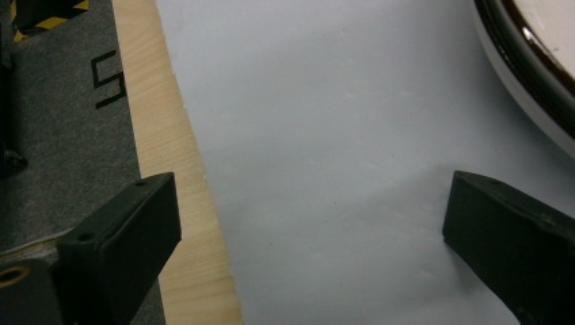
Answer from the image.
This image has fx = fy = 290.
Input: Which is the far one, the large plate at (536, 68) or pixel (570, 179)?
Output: pixel (570, 179)
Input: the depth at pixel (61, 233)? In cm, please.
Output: 87.8
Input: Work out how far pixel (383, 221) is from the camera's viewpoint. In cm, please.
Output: 10.0
